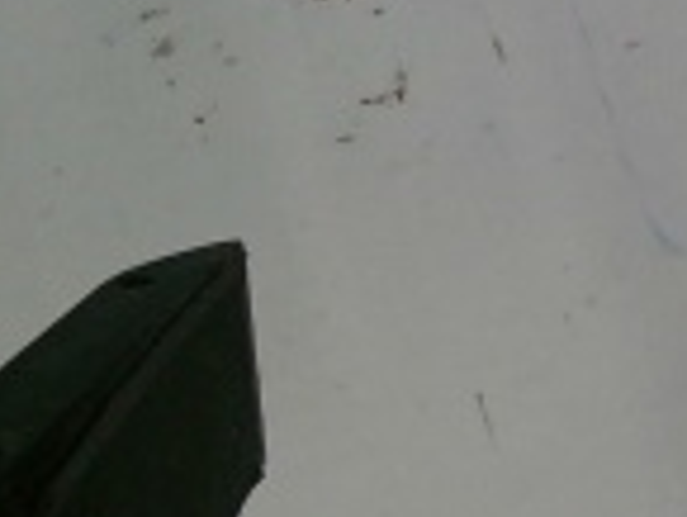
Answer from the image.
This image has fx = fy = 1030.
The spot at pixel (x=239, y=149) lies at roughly 31.0 cm from the camera.
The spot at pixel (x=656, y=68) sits 29.2 cm from the camera.
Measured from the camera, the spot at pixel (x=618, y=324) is 29.7 cm away.
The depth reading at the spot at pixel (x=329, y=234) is 30.8 cm.
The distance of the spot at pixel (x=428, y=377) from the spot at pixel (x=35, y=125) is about 13.3 cm.
